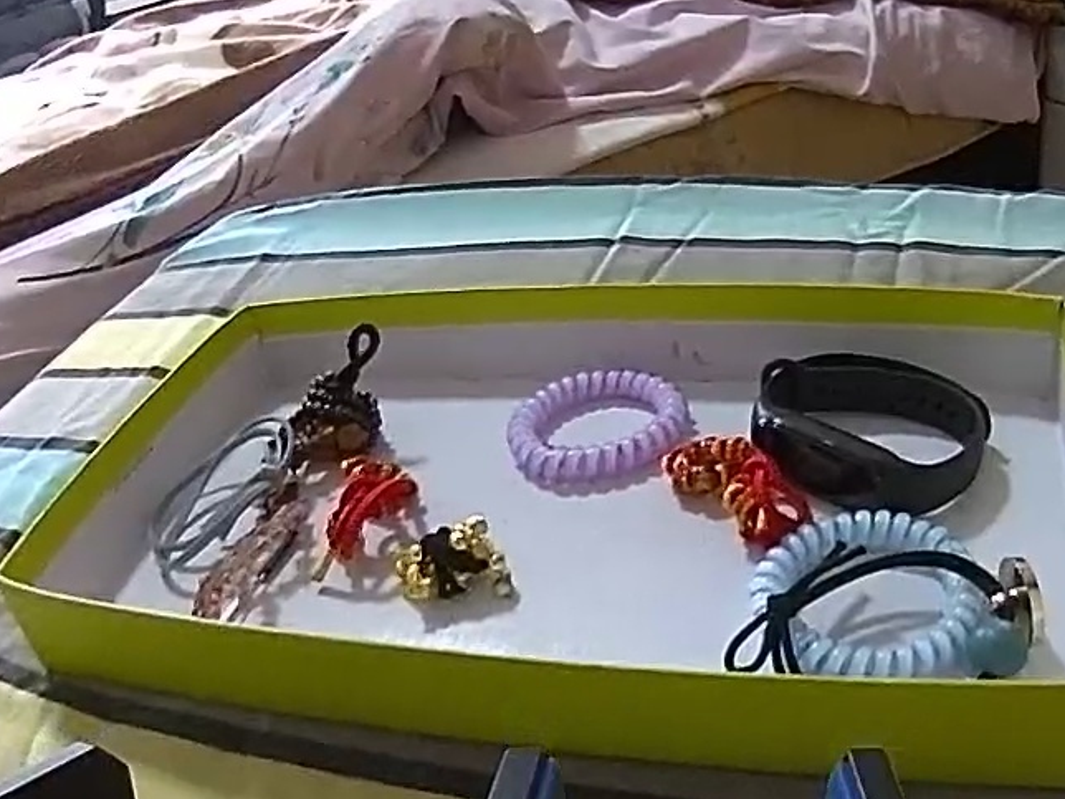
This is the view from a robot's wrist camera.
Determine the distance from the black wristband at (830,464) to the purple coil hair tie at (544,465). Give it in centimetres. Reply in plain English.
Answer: Approximately 8.0cm.
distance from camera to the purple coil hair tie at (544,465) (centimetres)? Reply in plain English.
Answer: 28.1cm.
